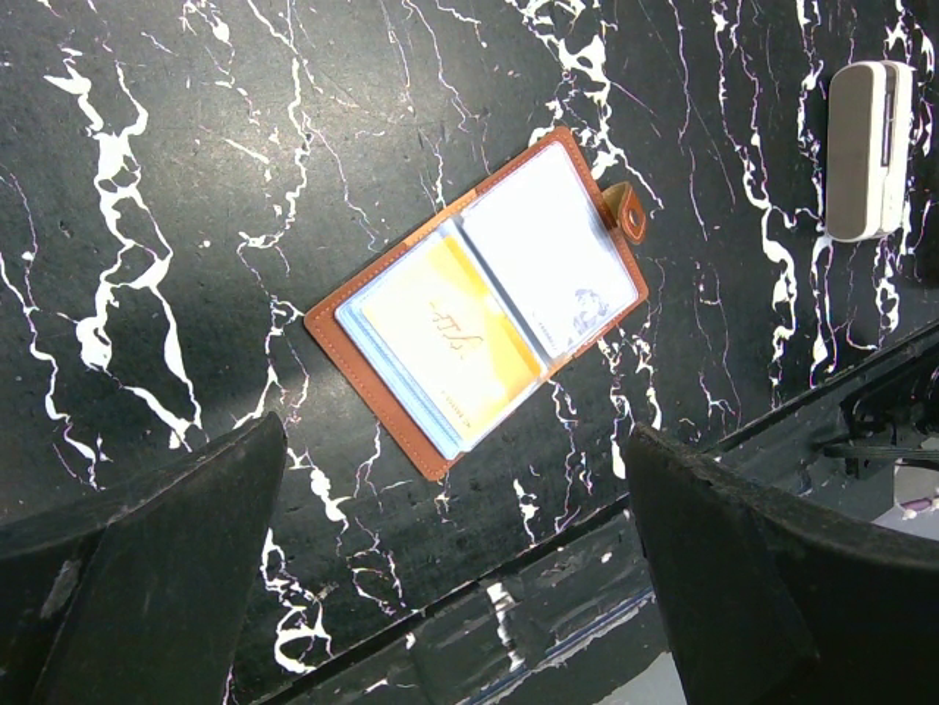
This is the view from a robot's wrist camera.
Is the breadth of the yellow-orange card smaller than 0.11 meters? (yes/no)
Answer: Yes
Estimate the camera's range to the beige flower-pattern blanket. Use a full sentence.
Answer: I'd need a view that shows the beige flower-pattern blanket, and this one doesn't.
